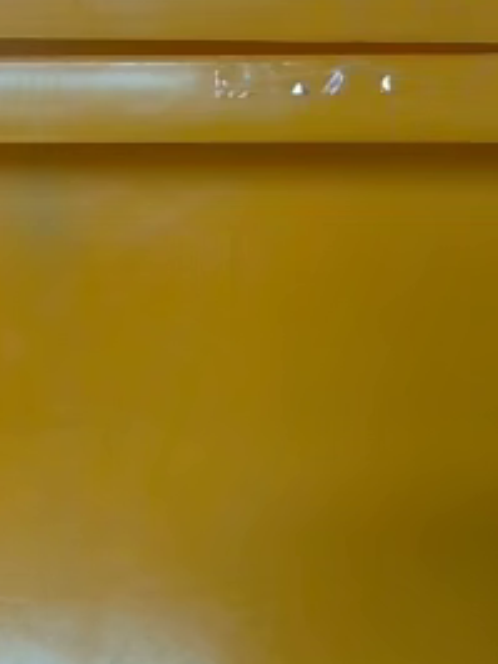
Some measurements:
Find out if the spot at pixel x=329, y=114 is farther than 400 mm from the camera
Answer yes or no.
no
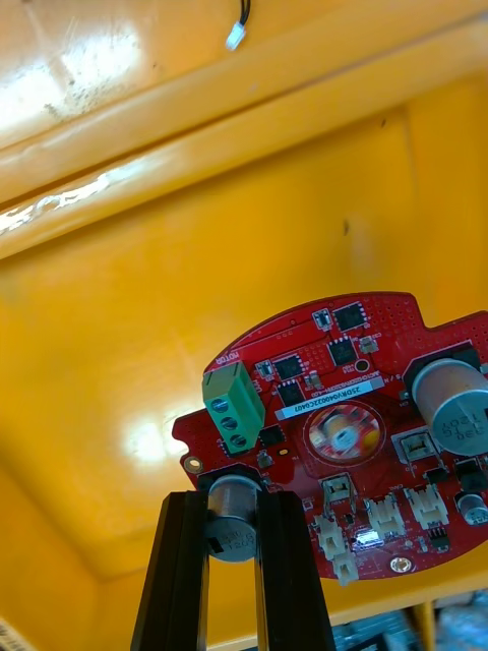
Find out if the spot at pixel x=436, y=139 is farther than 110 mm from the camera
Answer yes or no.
yes
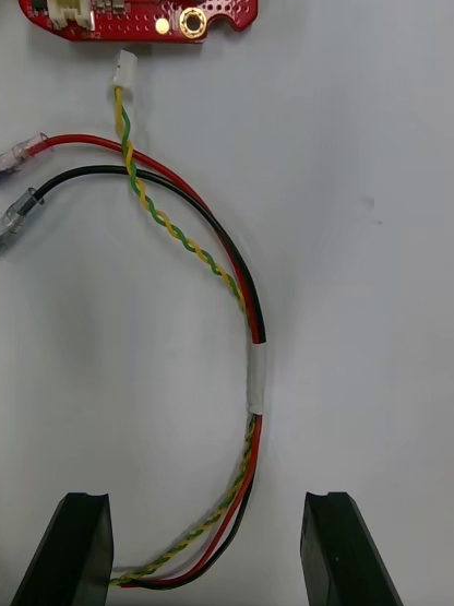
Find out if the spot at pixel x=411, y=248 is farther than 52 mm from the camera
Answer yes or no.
yes
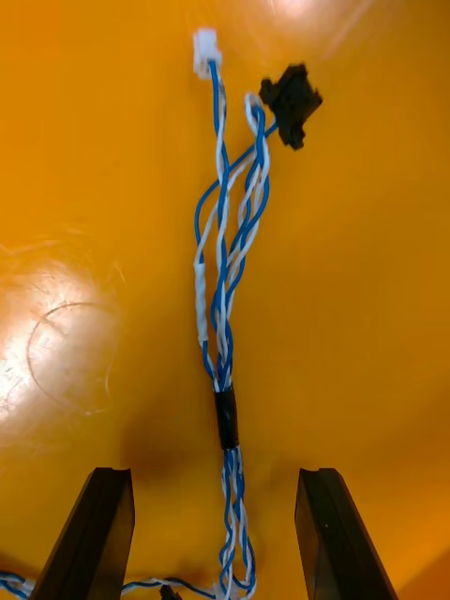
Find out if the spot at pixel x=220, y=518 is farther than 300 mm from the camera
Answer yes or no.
no
